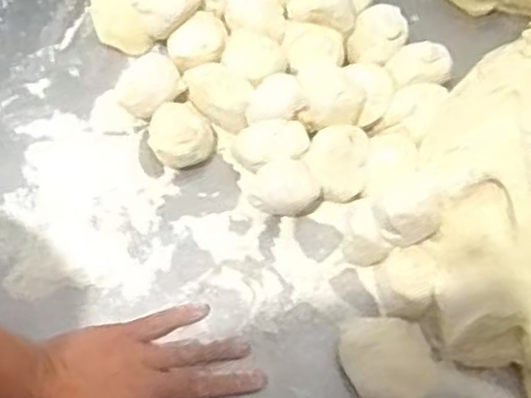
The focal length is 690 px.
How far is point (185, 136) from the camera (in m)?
0.517
